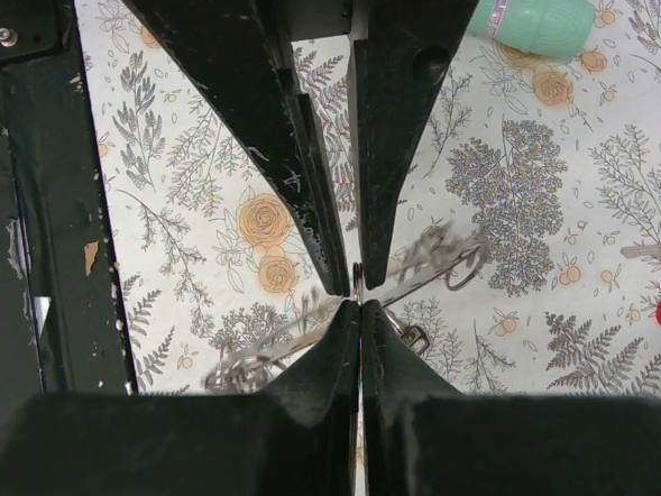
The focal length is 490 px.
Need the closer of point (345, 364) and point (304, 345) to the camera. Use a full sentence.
Depth-wise, of point (345, 364) and point (304, 345), the nearer is point (345, 364).
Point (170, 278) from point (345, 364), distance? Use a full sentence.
Measured in 3D, the distance from point (170, 278) to point (345, 364) is 29.6cm.
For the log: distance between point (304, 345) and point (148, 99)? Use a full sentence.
In the real scene, point (304, 345) and point (148, 99) are separated by 22.3cm, point to point.
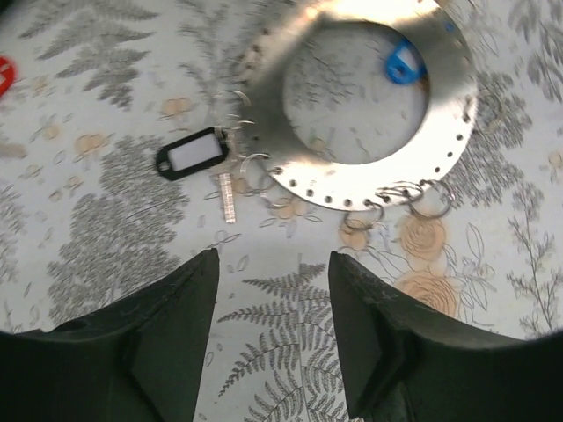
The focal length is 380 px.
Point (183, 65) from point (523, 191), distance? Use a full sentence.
Measured in 3D, the distance from point (183, 65) to point (523, 191) is 22.0cm.
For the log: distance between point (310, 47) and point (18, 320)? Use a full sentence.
In the real scene, point (310, 47) and point (18, 320) are separated by 24.8cm, point to point.
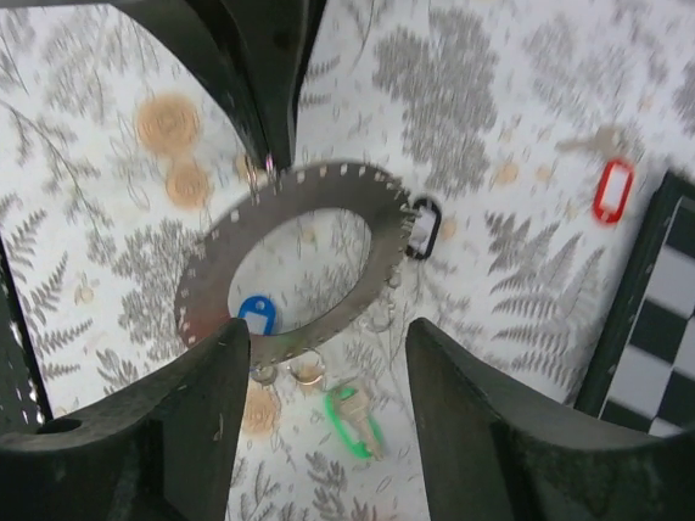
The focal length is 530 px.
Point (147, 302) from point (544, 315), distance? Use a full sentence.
Measured in 3D, the distance from point (147, 302) to point (544, 315) is 25.9cm.
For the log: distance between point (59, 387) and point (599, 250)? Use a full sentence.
In the real scene, point (59, 387) and point (599, 250) are separated by 36.3cm, point to point.
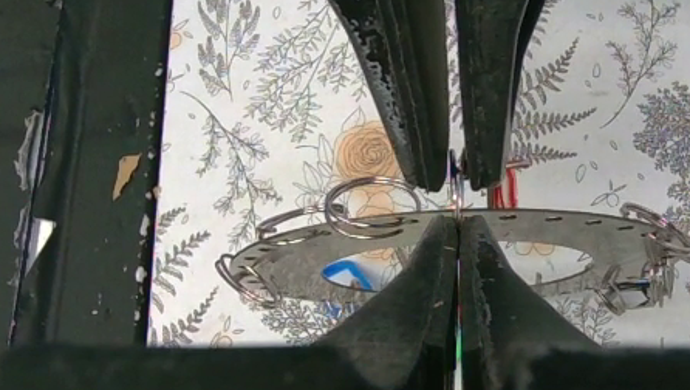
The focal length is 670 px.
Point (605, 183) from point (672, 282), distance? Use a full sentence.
Measured in 3D, the distance from point (605, 183) to point (672, 282) is 5.9cm.
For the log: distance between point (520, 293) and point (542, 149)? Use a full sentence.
In the real scene, point (520, 293) and point (542, 149) are separated by 25.5cm, point to point.
